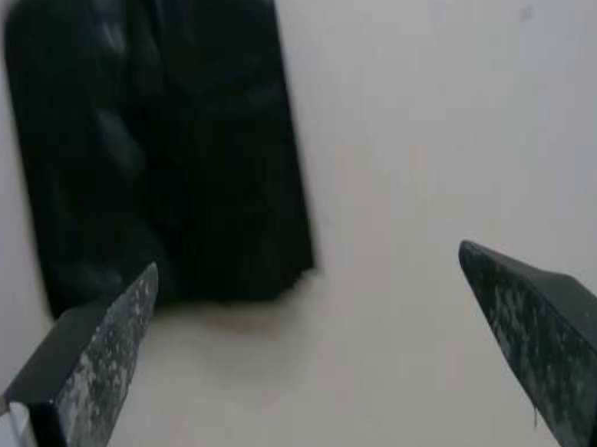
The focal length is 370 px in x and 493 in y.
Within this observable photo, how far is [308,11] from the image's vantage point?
1.387 feet

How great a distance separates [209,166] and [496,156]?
0.314m

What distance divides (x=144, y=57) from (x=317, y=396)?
1.156ft

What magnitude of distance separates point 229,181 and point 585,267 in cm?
39.6

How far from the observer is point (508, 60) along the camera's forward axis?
1.360ft

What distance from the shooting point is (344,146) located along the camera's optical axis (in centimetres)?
43.2

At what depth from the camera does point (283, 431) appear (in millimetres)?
463

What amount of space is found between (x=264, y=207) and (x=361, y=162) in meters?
0.123

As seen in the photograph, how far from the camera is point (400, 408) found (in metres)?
0.449

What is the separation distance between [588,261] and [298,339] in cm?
32.9

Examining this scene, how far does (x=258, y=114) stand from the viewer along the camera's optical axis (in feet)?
1.247

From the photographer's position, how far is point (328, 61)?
16.77 inches

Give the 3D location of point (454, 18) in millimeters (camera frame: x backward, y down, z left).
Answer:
(-415, -168, -170)

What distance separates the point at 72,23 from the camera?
388 millimetres

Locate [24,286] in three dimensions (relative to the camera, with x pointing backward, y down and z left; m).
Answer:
(-0.473, 0.062, 0.362)

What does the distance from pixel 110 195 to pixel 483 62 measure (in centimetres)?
42.6

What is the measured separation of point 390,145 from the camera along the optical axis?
428mm

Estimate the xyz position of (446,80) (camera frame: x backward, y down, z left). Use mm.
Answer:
(-420, -119, -163)
